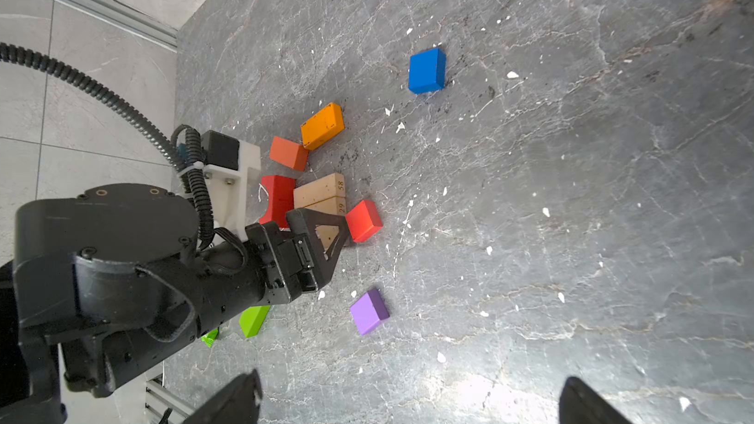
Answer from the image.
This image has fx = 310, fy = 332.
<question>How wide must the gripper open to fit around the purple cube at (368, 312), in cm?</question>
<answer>3.6</answer>
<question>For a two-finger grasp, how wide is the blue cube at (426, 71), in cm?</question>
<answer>3.4</answer>
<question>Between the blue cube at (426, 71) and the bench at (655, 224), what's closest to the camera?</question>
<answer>bench</answer>
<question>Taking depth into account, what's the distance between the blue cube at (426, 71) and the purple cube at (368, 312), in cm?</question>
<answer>21.4</answer>
